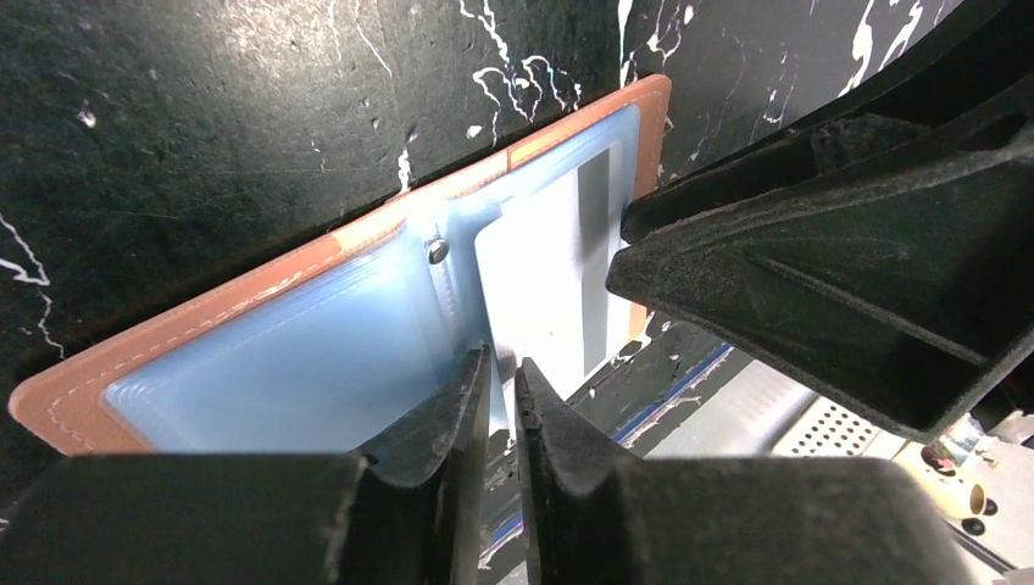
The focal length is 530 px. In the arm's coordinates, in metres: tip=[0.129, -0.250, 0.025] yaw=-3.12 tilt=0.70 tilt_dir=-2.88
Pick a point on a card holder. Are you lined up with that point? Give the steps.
Card holder: pixel (282, 366)
Spot straight below the gripper: (489, 351)
Offset right in the picture ≈ -0.052 m
Offset up in the picture ≈ 0.029 m (as if seen from straight overhead; perspective puts the point's pixel below the landing spot)
Picture right, in the arm's axes = (cos(yaw), sin(yaw)) = (cos(-3.12), sin(-3.12)) = (-1.000, -0.022)
Picture up, in the arm's axes = (-sin(yaw), cos(yaw)) = (0.022, -1.000)
Move = offset right × picture right + offset up × picture up = -0.052 × (-1.000, -0.022) + 0.029 × (0.022, -1.000) = (0.053, -0.028) m
Goal = tip + move = (0.129, -0.250) + (0.053, -0.028) = (0.182, -0.278) m
Distance to move = √(0.053² + (-0.028)²) = 0.060 m
Lined up (within 0.02 m)? 0.060 ≥ 0.02, so no
